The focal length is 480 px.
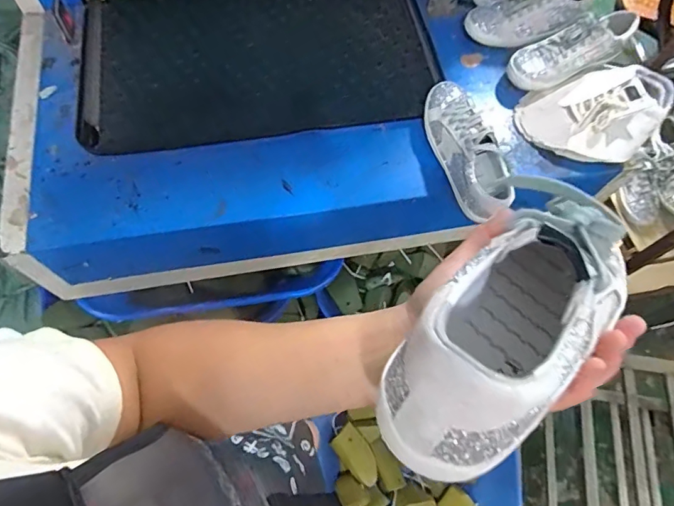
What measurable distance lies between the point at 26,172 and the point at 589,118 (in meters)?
0.911

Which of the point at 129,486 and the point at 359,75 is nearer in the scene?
the point at 129,486

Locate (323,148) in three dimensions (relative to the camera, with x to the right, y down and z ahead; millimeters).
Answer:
(-22, -172, 783)

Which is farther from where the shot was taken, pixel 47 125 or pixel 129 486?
pixel 47 125

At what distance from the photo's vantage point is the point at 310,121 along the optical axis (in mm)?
848

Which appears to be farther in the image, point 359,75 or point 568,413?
point 568,413

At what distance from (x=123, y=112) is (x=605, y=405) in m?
1.371

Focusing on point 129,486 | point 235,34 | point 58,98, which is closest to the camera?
point 129,486

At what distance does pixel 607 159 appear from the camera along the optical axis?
0.776 meters

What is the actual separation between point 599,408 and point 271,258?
1.034 meters

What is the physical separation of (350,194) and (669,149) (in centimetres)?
78.7

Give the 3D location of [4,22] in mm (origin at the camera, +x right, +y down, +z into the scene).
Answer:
(-873, -604, 1247)

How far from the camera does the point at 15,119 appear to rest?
794mm

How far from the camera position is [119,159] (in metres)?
0.759

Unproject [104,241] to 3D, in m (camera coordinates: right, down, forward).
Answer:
(-0.351, -0.018, 0.717)

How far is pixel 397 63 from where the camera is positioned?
35.69 inches

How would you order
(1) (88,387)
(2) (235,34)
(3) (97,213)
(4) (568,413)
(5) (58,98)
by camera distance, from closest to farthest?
(1) (88,387) → (3) (97,213) → (5) (58,98) → (2) (235,34) → (4) (568,413)

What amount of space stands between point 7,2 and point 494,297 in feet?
4.940

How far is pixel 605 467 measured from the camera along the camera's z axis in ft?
4.175

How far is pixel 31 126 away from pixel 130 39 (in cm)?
24.3

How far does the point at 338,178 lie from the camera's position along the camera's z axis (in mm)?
768

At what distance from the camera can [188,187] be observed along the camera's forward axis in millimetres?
746

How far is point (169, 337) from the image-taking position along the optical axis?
34.5 cm
